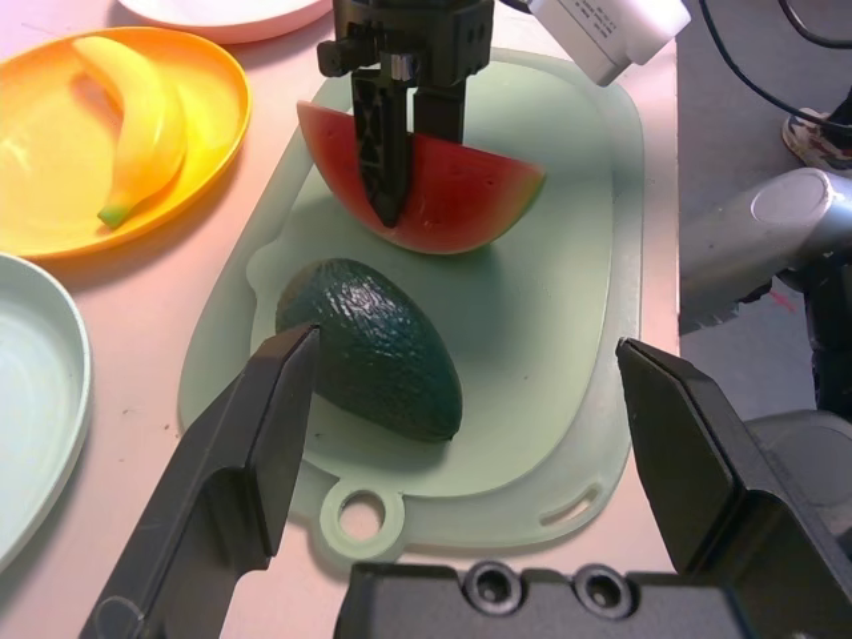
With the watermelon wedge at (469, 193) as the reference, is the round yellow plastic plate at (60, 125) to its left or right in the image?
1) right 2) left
2
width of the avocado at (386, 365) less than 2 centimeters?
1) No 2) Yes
1
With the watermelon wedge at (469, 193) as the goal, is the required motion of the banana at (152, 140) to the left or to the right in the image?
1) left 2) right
2
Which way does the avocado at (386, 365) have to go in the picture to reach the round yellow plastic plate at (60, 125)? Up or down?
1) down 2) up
2
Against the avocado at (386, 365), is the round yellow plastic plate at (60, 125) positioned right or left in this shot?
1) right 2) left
2
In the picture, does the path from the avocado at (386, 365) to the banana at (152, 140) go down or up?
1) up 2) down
1
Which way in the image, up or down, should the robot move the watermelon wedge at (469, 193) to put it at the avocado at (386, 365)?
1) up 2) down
2
